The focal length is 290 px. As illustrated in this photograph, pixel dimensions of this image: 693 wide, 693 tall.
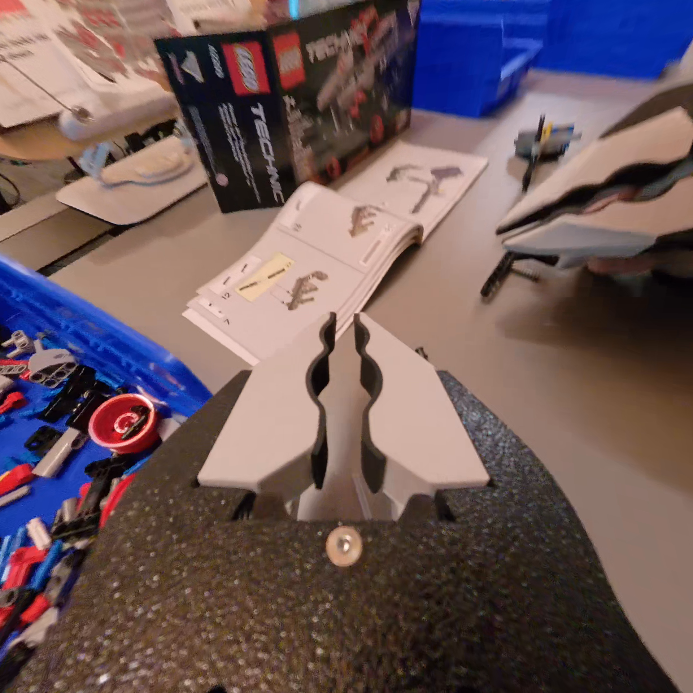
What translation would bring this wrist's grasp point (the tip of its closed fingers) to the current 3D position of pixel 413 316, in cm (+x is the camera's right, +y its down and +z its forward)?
(5.3, -1.0, 7.9)

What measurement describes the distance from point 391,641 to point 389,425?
0.140ft

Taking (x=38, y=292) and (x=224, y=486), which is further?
(x=38, y=292)

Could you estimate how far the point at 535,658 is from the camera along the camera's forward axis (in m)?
0.039

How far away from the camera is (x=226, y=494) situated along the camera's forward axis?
6.2 centimetres

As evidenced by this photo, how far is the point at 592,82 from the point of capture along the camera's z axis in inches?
20.53

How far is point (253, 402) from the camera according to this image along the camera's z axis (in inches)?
3.30

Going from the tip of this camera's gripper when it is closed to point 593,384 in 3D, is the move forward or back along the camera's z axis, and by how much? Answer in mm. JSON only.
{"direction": "forward", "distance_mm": 37}

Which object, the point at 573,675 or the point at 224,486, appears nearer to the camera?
the point at 573,675

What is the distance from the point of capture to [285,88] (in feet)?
0.840

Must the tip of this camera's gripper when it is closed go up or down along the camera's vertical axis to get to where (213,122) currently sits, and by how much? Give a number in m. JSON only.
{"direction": "up", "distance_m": 0.191}

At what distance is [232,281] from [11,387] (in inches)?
6.57

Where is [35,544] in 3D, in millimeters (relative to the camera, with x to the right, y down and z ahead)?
(-156, 99, 146)

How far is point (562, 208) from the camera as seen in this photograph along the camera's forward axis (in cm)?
15.4

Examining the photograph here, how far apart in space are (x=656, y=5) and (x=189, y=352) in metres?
0.854

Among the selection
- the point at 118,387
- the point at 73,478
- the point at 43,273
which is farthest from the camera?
the point at 43,273

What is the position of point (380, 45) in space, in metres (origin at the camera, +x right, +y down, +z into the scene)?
(0.037, -0.334, 0.323)

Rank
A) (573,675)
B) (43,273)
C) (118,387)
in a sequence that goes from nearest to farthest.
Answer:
1. (573,675)
2. (118,387)
3. (43,273)

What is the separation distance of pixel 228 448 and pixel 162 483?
0.015 m

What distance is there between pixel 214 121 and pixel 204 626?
348 mm

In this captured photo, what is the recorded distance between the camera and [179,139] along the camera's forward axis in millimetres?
453

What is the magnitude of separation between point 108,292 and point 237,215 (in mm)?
150

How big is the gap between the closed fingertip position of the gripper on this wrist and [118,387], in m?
0.163

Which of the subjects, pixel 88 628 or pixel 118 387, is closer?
pixel 88 628

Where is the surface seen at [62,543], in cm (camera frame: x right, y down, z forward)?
(-14.1, 9.8, 14.4)

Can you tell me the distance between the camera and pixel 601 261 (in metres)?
0.193

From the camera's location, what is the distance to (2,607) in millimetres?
131
